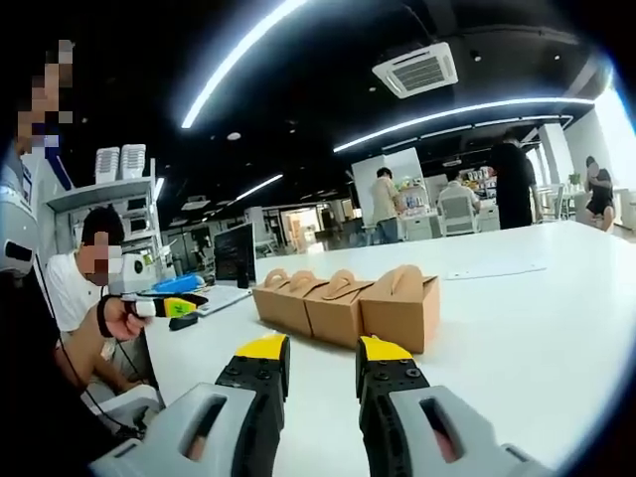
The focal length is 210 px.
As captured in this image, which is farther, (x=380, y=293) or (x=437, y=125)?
(x=437, y=125)

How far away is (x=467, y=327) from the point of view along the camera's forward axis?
0.807ft

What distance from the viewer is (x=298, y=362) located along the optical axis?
0.28 m

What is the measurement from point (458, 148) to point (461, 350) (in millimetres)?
6068

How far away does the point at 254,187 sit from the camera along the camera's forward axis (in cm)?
498.9

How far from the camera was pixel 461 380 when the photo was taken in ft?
0.51

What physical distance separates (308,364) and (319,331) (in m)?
0.07

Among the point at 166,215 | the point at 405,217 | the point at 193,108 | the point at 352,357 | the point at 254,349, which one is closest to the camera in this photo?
the point at 254,349

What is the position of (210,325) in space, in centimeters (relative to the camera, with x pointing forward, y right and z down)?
(47.2, -30.5, 23.4)

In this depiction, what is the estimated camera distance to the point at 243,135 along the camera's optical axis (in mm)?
2970

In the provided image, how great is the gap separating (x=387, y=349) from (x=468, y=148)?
6.27m

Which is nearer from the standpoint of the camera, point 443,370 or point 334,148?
point 443,370

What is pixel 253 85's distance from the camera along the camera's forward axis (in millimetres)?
1891

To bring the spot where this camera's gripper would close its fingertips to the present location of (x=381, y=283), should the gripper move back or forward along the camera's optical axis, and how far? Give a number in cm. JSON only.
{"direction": "forward", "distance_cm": 16.7}

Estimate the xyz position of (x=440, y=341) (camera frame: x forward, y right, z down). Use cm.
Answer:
(24.3, 17.4, 15.0)

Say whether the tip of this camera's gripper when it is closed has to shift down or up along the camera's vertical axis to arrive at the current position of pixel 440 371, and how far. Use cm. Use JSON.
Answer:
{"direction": "down", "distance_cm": 10.6}

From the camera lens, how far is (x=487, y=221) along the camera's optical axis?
2.19 m

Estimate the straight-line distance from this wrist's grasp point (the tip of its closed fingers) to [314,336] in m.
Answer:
0.25

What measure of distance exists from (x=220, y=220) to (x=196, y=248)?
103.9 centimetres

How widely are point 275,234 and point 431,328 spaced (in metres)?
4.88

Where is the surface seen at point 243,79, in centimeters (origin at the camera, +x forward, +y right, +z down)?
(173.2, -89.5, -182.0)

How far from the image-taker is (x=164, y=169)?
300.4cm

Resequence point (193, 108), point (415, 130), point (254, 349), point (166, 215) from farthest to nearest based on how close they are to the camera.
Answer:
point (166, 215)
point (415, 130)
point (193, 108)
point (254, 349)

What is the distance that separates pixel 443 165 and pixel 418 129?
1588mm

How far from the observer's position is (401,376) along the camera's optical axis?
6.6 centimetres

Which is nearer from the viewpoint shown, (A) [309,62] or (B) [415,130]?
(A) [309,62]

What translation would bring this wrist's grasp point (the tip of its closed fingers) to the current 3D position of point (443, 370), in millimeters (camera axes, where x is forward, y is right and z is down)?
(58, 137, 105)
